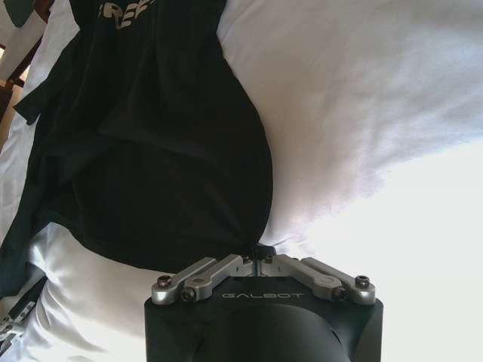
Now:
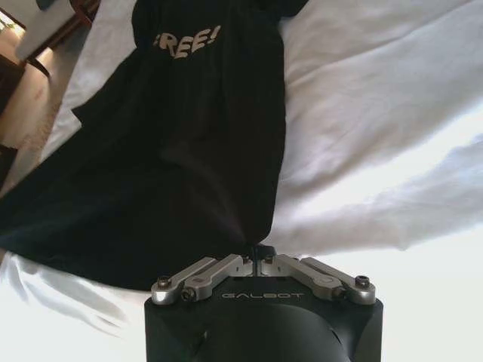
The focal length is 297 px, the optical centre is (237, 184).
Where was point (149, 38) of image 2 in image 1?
[91, 13]
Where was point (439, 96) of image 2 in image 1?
out of view
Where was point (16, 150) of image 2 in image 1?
hidden
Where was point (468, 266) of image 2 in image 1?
out of view
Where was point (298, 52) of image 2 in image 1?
out of view
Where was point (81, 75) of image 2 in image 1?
[34, 73]
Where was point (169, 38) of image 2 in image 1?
[113, 7]
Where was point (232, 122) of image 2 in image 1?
[170, 81]
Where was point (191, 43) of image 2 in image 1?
[134, 9]
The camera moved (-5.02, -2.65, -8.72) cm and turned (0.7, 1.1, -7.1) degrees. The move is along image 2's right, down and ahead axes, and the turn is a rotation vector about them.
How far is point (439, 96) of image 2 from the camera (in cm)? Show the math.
In image 1: out of view, so can't triangulate
Depth by eye ≈ 26.8 cm
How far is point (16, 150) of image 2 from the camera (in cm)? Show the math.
In image 1: hidden, so can't triangulate
Depth by eye ≈ 304.2 cm
